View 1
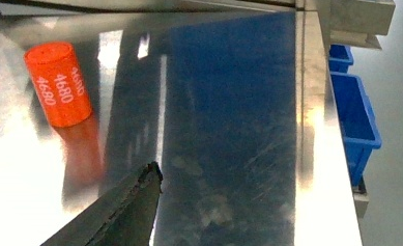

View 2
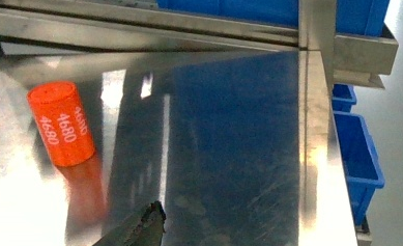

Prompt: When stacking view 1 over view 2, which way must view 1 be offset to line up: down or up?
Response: down

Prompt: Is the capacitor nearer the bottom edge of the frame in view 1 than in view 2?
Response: no

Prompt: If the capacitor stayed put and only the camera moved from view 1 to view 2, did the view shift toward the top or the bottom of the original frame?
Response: the top

